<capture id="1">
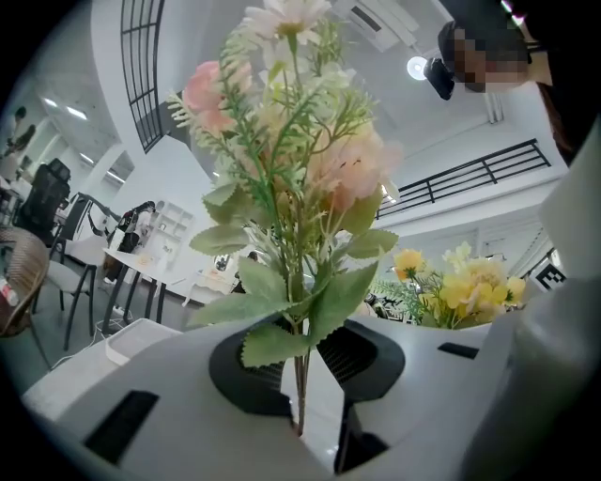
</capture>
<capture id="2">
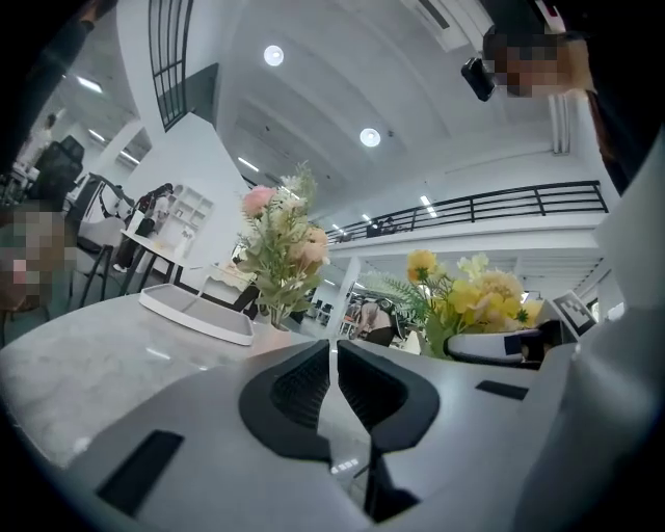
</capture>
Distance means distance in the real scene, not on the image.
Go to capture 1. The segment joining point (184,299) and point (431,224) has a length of 15.9 feet.
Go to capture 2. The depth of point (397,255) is 10.2 feet.
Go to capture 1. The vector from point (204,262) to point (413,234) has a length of 13.6 feet.
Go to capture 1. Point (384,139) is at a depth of 10.4 feet.
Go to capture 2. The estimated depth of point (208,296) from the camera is 8.5 feet.
